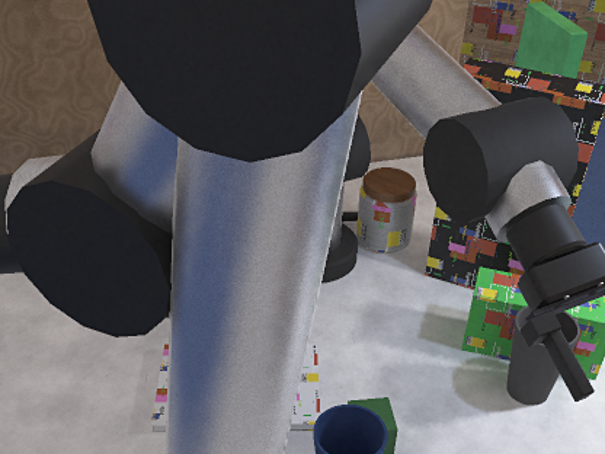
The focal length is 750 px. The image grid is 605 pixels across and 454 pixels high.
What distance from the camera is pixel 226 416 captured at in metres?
0.44

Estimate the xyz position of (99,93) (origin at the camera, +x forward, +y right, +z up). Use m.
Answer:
(1.284, -0.336, 0.219)

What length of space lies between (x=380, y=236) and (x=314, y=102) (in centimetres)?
85.5

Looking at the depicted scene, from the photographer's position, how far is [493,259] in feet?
3.41

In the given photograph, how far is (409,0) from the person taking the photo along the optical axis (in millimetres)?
304

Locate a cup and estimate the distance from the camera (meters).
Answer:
(351, 443), 0.782 meters

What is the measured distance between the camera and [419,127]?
2.477ft

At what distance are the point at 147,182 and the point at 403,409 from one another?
595 millimetres

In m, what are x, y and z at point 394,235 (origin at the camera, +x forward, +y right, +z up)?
(1.123, 0.138, -0.012)

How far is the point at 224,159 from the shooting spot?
33.3 centimetres

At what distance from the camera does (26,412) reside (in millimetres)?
881

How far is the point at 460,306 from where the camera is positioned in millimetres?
1052

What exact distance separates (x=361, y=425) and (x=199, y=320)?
1.358 ft

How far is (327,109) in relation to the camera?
278mm

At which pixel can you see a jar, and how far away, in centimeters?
(386, 210), 109.6 centimeters
